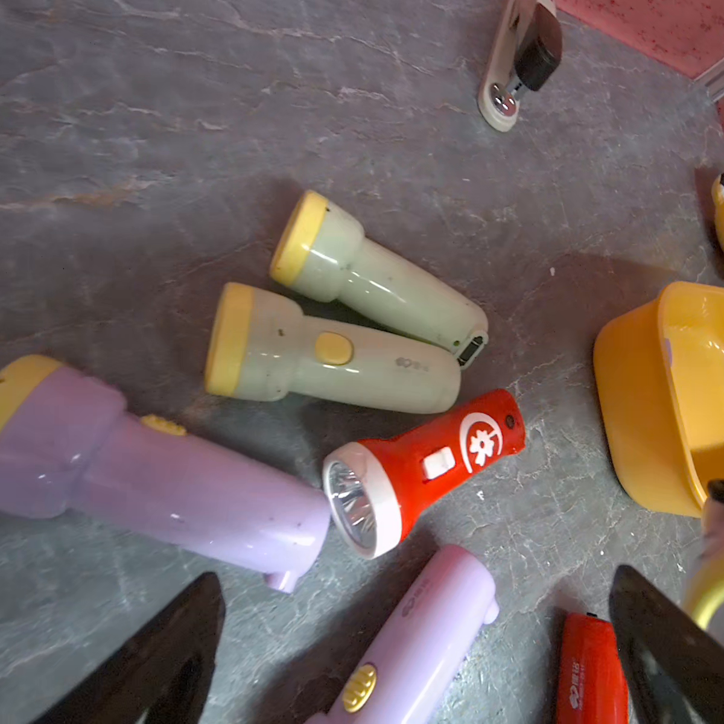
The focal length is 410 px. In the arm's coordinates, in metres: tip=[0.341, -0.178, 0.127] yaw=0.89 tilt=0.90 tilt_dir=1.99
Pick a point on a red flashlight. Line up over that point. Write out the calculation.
Red flashlight: pixel (387, 478)
Where the gripper would land: (315, 551)
Gap right in the picture ≈ 0.025 m
Gap up in the picture ≈ 0.027 m
Picture right, in the arm's axes = (cos(yaw), sin(yaw)) = (cos(0.89), sin(0.89)) = (0.629, 0.777)
Picture up, in the arm's axes = (-sin(yaw), cos(yaw)) = (-0.777, 0.629)
Move = gap right × picture right + gap up × picture up = 0.025 × (0.629, 0.777) + 0.027 × (-0.777, 0.629) = (-0.005, 0.036) m
Goal = tip + move = (0.341, -0.178) + (-0.005, 0.036) = (0.336, -0.142) m
Distance to move = √((-0.005)² + 0.036²) = 0.036 m
Lined up before moving (within 0.02 m)? 0.036 ≥ 0.02, so no
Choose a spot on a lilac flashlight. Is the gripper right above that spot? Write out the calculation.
Lilac flashlight: pixel (44, 448)
Where the gripper would land: (315, 551)
Gap right in the picture ≈ -0.088 m
Gap up in the picture ≈ 0.033 m
Picture right, in the arm's axes = (cos(yaw), sin(yaw)) = (cos(0.89), sin(0.89)) = (0.629, 0.777)
Picture up, in the arm's axes = (-sin(yaw), cos(yaw)) = (-0.777, 0.629)
Move = gap right × picture right + gap up × picture up = -0.088 × (0.629, 0.777) + 0.033 × (-0.777, 0.629) = (-0.081, -0.048) m
Goal = tip + move = (0.341, -0.178) + (-0.081, -0.048) = (0.260, -0.226) m
Distance to move = √((-0.081)² + (-0.048)²) = 0.094 m
Lined up (within 0.02 m)? 0.094 ≥ 0.02, so no
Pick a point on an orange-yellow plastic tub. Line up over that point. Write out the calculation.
Orange-yellow plastic tub: pixel (708, 400)
Where the gripper would land: (315, 551)
Gap right in the picture ≈ 0.395 m
Gap up in the picture ≈ 0.102 m
Picture right, in the arm's axes = (cos(yaw), sin(yaw)) = (cos(0.89), sin(0.89)) = (0.629, 0.777)
Picture up, in the arm's axes = (-sin(yaw), cos(yaw)) = (-0.777, 0.629)
Move = gap right × picture right + gap up × picture up = 0.395 × (0.629, 0.777) + 0.102 × (-0.777, 0.629) = (0.169, 0.371) m
Goal = tip + move = (0.341, -0.178) + (0.169, 0.371) = (0.510, 0.193) m
Distance to move = √(0.169² + 0.371²) = 0.408 m
Lined up before moving (within 0.02 m)? 0.408 ≥ 0.02, so no
